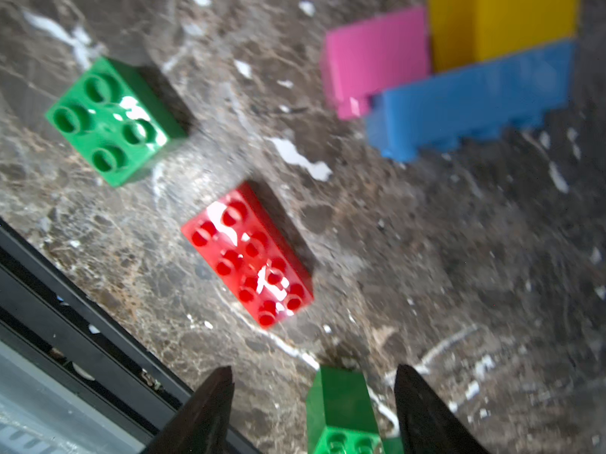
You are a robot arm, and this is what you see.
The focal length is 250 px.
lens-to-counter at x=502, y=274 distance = 14.7 cm
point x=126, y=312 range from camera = 14.8 cm
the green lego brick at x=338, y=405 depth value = 14.3 cm
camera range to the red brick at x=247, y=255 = 11.4 cm
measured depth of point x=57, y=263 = 13.7 cm
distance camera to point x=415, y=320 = 15.6 cm
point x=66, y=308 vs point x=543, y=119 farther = point x=66, y=308
